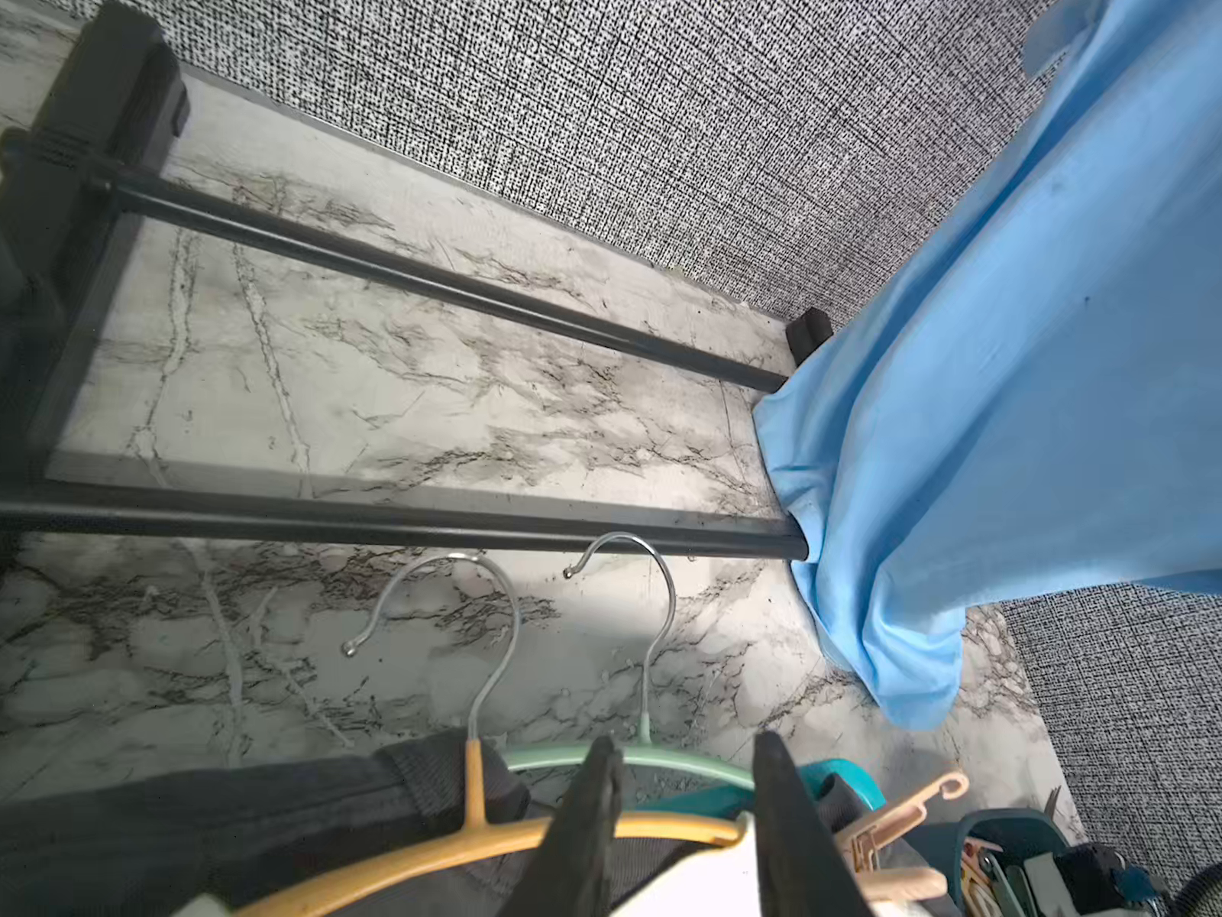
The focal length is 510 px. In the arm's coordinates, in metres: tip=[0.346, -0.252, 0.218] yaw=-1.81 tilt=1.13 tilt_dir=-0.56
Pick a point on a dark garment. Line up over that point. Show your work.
Dark garment: at (127, 848)
Going straight down, the gripper lands at: (431, 791)
Error right in the picture ≈ -0.083 m
Error up in the picture ≈ -0.014 m
Picture right, in the arm's axes = (cos(yaw), sin(yaw)) = (cos(-1.81), sin(-1.81)) = (-0.237, -0.972)
Picture up, in the arm's axes = (-sin(yaw), cos(yaw)) = (0.972, -0.237)
Move = error right * picture right + error up * picture up = -0.083 * (-0.237, -0.972) + (-0.014) * (0.972, -0.237) = (0.006, 0.084) m
New position = tip + move = (0.346, -0.252) + (0.006, 0.084) = (0.352, -0.168) m
Distance to move = sqrt(0.006^2 + 0.084^2) = 0.084 m
Lined up to begin with (within 0.02 m)? 0.084 >= 0.02, so no
